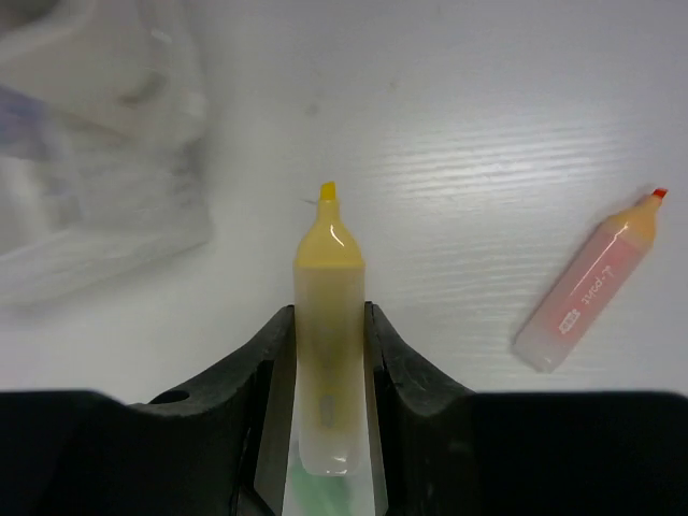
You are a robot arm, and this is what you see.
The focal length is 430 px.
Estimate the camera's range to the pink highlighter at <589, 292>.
21 centimetres

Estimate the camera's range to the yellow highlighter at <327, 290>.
14 centimetres

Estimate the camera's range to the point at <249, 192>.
25 centimetres

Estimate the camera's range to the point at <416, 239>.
24 centimetres

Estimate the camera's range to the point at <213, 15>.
26 centimetres

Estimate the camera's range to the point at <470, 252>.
23 centimetres

